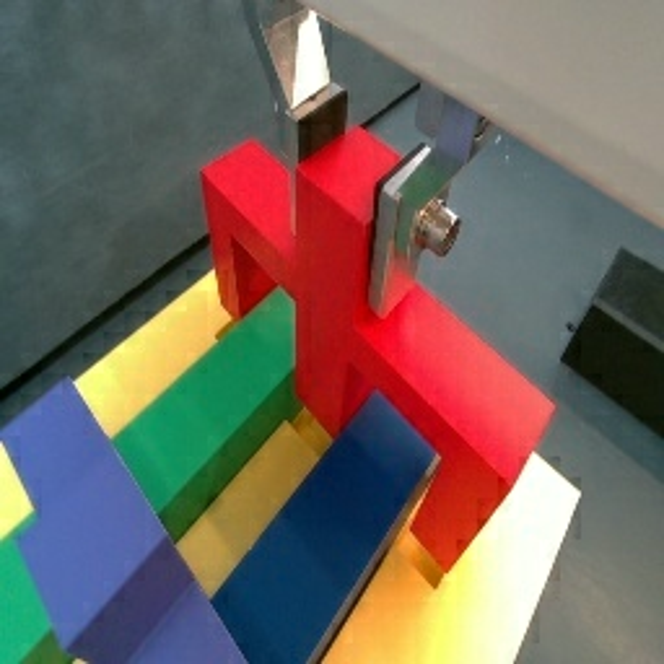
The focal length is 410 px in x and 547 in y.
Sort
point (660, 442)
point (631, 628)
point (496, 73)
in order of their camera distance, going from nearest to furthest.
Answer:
point (496, 73) → point (631, 628) → point (660, 442)

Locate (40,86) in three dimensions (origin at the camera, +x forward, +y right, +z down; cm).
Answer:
(29.4, -20.7, -13.6)

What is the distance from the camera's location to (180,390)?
0.631 ft

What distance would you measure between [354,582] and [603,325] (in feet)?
0.764

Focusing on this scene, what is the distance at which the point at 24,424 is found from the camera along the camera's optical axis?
6.44 inches

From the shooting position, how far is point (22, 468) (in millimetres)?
154

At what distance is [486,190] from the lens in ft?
1.388

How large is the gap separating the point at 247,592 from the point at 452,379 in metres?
0.094

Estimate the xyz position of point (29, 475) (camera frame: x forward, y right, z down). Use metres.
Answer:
(0.153, -0.112, 0.040)

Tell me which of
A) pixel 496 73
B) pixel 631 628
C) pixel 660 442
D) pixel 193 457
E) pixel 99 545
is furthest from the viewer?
pixel 660 442

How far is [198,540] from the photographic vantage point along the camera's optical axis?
0.610ft

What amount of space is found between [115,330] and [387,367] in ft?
0.842

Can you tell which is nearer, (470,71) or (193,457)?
(470,71)

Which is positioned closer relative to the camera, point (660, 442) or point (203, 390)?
point (203, 390)

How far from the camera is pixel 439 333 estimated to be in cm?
14.4

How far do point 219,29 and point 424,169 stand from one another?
1.117ft

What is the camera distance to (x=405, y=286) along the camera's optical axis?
0.458 feet

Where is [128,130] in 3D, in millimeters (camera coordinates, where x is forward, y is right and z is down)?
(327, -159, -124)

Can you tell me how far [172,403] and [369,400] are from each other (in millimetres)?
92

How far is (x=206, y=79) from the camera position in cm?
36.4

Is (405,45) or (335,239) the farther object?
(335,239)

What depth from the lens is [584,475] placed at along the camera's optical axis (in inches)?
10.47

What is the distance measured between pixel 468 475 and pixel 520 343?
8.76 inches
